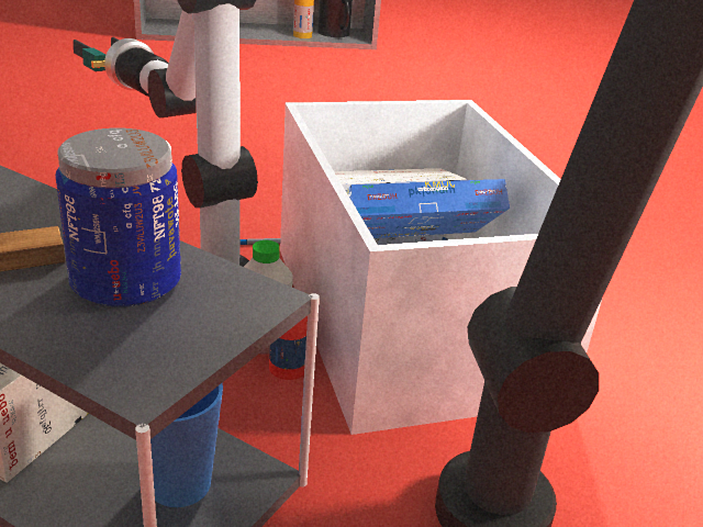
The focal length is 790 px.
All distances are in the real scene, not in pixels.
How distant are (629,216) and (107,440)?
0.523m

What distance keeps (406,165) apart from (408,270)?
0.399 m

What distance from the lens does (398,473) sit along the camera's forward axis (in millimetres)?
774

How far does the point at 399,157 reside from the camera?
1087mm

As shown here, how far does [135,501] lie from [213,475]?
0.237 ft

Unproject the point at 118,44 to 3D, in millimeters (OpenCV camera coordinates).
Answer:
(-334, -314, 1136)

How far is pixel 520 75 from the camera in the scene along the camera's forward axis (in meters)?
1.952

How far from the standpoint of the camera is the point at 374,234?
942 mm

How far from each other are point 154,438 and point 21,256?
182mm

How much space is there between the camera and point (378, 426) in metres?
0.821

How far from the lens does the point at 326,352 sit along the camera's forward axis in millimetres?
895

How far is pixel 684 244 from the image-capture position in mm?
1240

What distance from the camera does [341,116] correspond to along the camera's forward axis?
3.387 ft

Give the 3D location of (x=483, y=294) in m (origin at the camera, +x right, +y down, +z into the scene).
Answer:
(0.129, 0.031, 0.766)

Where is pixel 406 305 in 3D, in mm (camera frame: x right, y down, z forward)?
(53, 40, 747)

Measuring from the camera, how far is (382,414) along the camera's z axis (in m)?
0.813

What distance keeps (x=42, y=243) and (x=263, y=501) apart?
0.296 m
